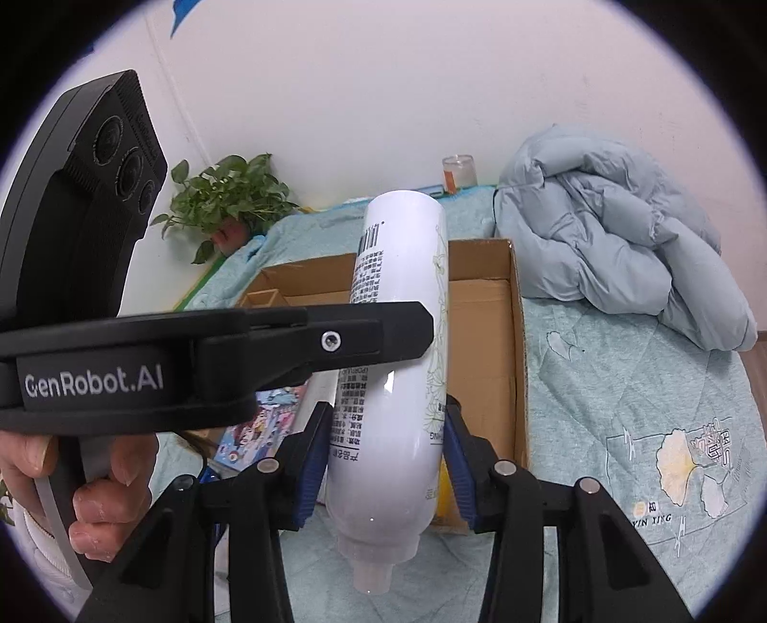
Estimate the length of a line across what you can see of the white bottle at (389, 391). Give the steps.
Physical size ≈ 4.0 cm
Endpoints: (338, 387), (445, 397)
Size in pixels = √((445 - 338)² + (397 - 387)²) = 107 px
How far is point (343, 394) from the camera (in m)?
0.107
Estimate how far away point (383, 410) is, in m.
0.098
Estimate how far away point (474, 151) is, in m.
0.679
